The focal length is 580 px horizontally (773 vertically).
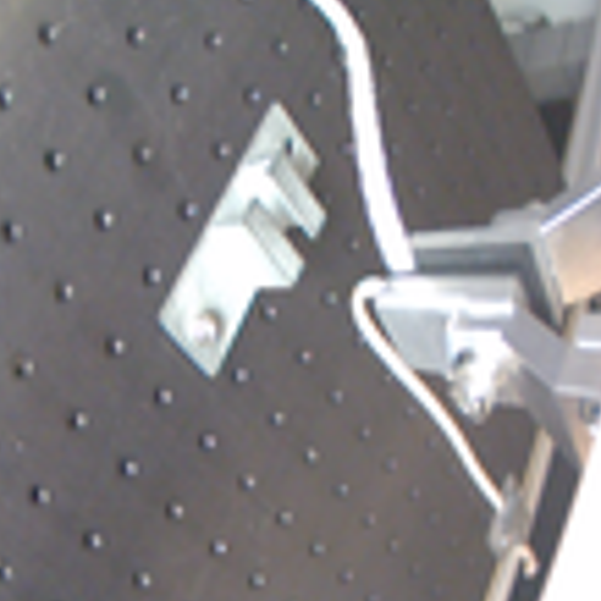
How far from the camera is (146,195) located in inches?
8.34

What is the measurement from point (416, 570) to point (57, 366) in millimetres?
221

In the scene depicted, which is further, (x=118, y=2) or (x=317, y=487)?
(x=317, y=487)

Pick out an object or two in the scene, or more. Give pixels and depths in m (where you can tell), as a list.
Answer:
- fixture (250, 239): 0.213 m
- cable (366, 317)

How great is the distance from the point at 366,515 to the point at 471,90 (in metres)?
0.202

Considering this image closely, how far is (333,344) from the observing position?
27.2cm

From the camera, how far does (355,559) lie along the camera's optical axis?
284mm

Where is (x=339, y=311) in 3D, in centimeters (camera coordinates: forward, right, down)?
(27.3, 1.8, 0.4)

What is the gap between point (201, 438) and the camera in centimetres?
23.1

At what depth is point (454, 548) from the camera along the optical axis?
33.9 cm

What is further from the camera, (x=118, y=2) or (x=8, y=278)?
(x=118, y=2)

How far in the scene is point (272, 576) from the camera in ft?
0.823

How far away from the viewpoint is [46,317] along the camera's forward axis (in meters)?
0.188

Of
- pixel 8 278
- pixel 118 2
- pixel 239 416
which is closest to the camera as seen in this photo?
pixel 8 278

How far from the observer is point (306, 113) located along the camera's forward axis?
0.853ft

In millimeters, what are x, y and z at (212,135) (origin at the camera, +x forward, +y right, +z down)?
(229, -36, -50)

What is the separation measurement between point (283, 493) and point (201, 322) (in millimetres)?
75

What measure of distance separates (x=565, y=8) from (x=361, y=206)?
0.974 meters
